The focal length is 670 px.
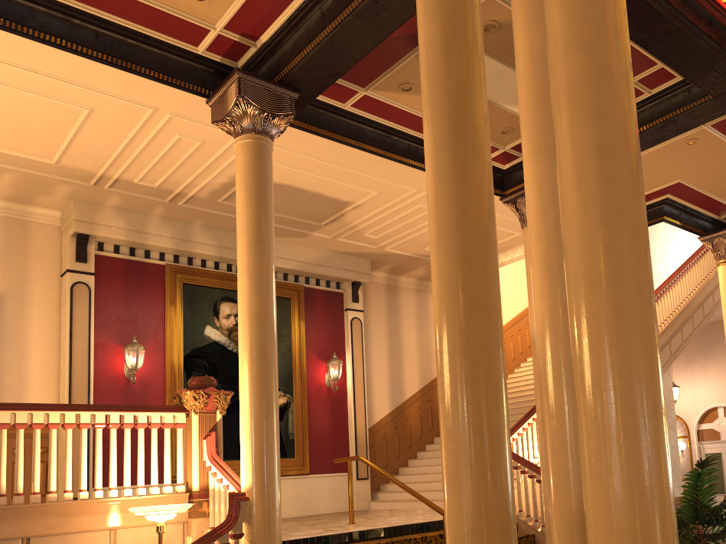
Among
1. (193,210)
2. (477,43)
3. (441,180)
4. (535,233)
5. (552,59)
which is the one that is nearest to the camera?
(552,59)

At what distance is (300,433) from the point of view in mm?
11586

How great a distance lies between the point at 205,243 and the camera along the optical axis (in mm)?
11188

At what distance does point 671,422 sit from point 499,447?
37.2 ft

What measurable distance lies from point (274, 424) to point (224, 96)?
3.14m

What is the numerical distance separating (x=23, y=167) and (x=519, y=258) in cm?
830

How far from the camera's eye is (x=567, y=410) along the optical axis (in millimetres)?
3573

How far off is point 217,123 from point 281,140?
6.20ft

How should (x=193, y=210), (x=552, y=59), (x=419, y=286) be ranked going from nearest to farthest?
(x=552, y=59), (x=193, y=210), (x=419, y=286)

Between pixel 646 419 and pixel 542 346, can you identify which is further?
pixel 542 346

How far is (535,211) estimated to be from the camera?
400 cm

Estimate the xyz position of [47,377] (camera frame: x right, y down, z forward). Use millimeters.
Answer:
(-4472, 1530, 9794)

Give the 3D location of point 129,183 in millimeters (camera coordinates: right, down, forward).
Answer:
(-3177, -1154, 9726)

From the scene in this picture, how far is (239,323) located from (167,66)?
2506 mm

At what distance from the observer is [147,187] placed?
32.4ft

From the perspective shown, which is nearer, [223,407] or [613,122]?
[613,122]

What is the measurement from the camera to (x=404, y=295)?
14.3 m

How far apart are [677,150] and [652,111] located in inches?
59.8

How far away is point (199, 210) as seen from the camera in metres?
10.7

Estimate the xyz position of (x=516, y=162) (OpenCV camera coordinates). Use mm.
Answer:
(2030, -1444, 9151)

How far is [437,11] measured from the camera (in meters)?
3.72

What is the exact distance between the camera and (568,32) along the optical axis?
2949 mm

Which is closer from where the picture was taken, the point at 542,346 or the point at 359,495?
the point at 542,346
